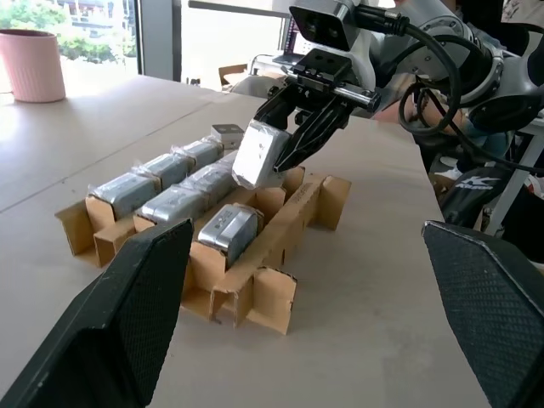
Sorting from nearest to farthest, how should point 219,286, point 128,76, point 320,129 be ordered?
1. point 219,286
2. point 320,129
3. point 128,76

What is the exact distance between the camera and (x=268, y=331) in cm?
21.2

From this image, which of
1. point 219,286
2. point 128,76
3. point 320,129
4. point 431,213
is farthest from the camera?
point 128,76

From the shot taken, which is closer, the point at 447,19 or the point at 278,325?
the point at 278,325

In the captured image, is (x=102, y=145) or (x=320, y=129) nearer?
(x=320, y=129)

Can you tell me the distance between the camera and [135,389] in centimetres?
6.6

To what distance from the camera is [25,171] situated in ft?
1.141

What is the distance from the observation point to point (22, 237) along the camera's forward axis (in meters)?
0.260

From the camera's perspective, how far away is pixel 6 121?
18.00 inches

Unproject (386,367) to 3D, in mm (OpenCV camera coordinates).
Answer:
(65, 99, 199)

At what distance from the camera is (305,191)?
299mm

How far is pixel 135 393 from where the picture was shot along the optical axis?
0.066 meters

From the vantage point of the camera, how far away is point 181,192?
247 mm

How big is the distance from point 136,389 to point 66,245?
237 millimetres

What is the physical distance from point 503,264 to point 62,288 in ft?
0.816

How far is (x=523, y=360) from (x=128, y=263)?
0.078 metres

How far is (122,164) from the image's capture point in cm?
38.7

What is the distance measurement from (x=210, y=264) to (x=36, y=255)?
0.141 metres

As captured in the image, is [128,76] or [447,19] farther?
[128,76]

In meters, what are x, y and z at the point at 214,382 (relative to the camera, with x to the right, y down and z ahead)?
(-0.033, 0.097, 0.179)

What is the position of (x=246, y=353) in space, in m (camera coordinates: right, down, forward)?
(-0.018, 0.089, 0.197)

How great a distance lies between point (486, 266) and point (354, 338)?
0.160 m

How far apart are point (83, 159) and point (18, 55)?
9.08 inches
